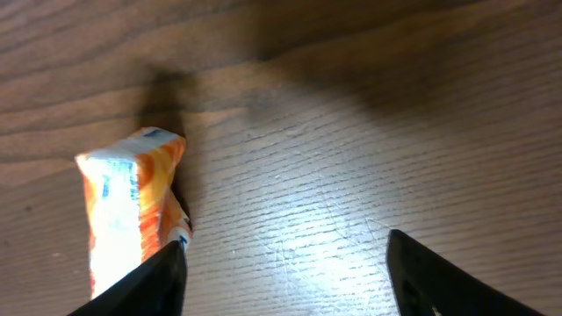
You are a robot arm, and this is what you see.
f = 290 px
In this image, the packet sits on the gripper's left.
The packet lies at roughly 11 centimetres from the camera.
